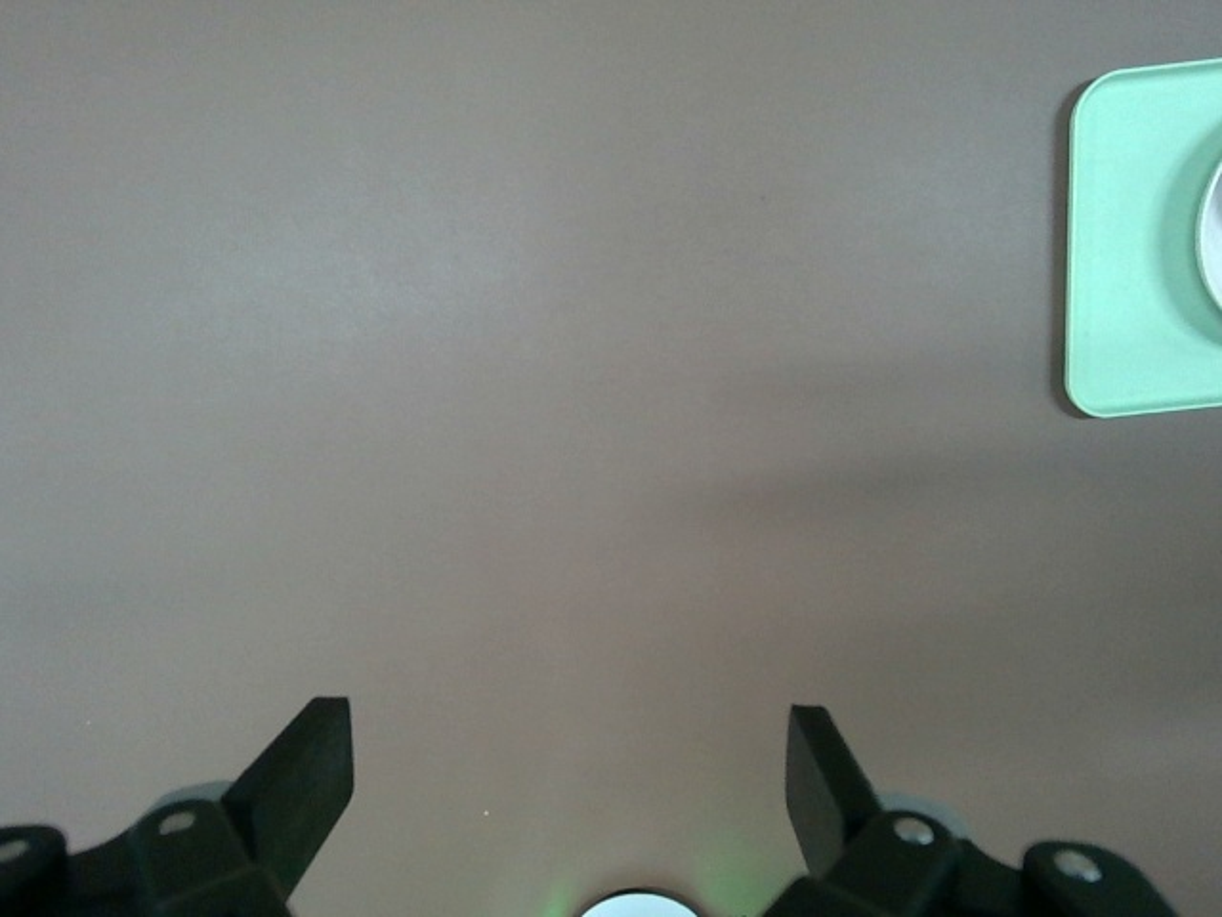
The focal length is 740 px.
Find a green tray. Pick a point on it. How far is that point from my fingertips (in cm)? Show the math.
Where the fingertips would meet: at (570, 746), depth ≈ 16.4 cm
Green tray: at (1142, 319), depth ≈ 60.0 cm
Forward = object depth − fingertip depth = 60.0 − 16.4 = 43.6 cm
Right of the fingertips ≈ 44.1 cm
Down from the fingertips ≈ -18.2 cm
Straight-line distance = √(forward² + right² + down²) = √(43.6² + 44.1² + (-18.2)²) = 64.6 cm
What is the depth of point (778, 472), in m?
0.623
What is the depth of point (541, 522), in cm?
63.1
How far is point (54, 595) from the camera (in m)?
0.639
